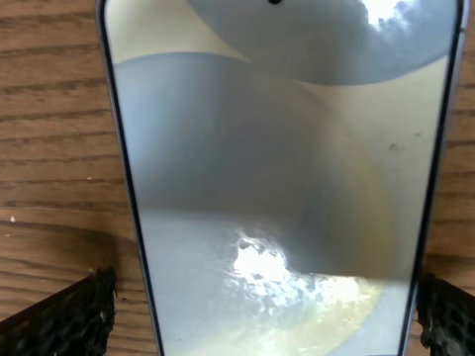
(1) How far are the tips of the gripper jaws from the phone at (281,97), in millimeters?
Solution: 57 mm
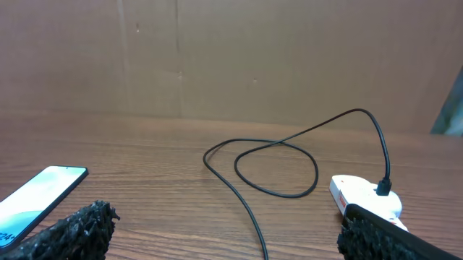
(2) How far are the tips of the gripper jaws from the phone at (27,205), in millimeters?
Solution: 372 mm
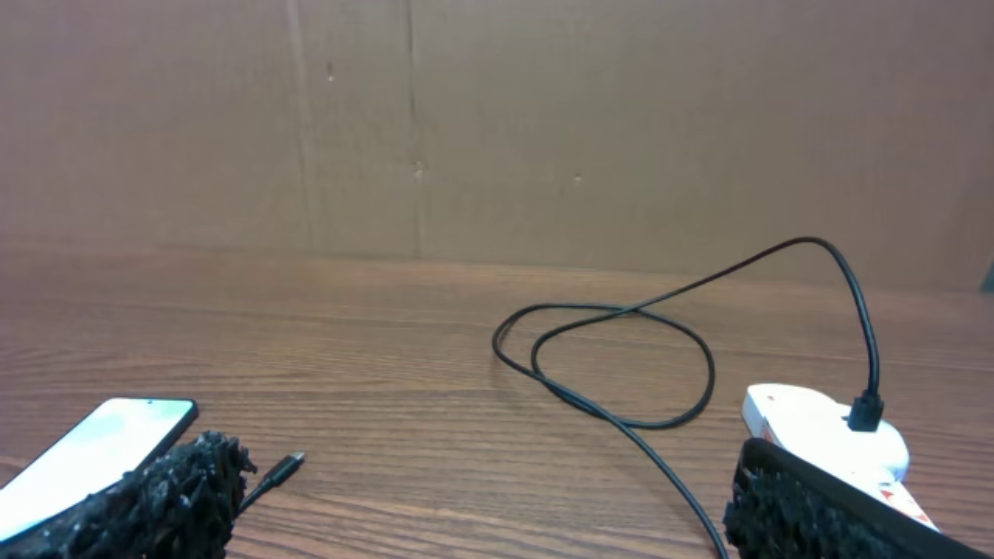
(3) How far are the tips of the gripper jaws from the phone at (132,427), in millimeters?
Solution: 378 mm
